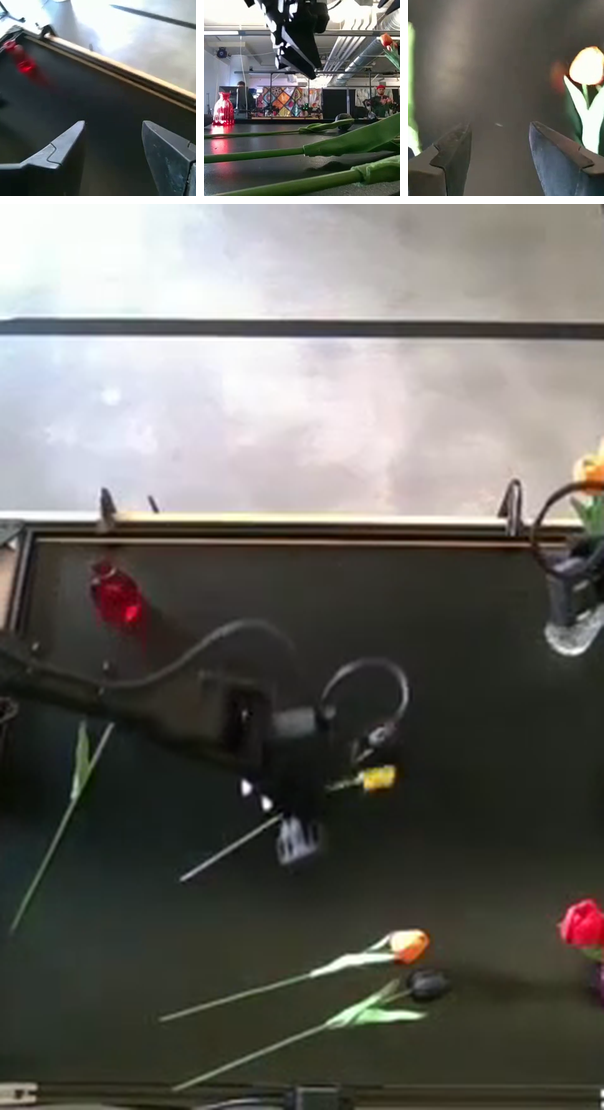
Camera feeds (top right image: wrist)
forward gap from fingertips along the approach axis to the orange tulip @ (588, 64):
125 mm
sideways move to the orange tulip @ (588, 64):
109 mm to the right
